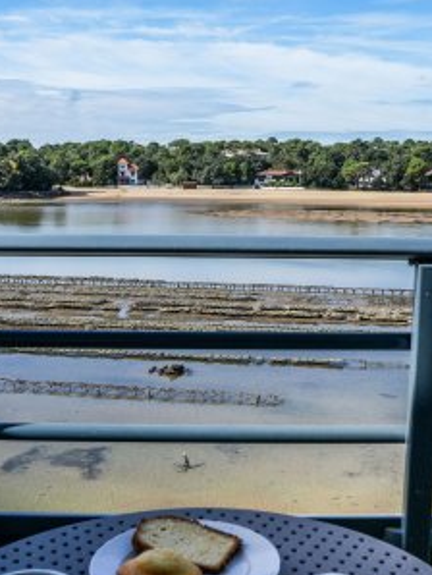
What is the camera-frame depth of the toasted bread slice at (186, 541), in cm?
108.3
